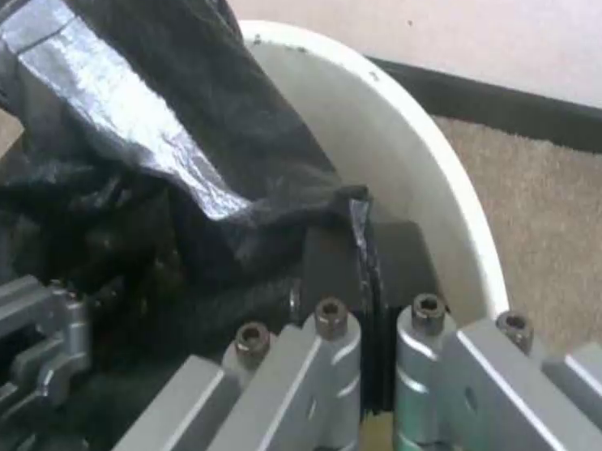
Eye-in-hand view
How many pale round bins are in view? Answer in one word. One
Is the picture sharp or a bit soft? The picture is a bit soft and grainy, without crisp fine detail.
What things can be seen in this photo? A pale round bin, a shiny black plastic bag, metal gripper parts with bolts, carpet, and a wall with a dark baseboard.
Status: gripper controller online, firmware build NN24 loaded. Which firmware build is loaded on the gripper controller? NN24
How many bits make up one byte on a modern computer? Eight bits
Could you estimate how far the cream trash bin seen at (x=385, y=143) is from the camera? 231 millimeters
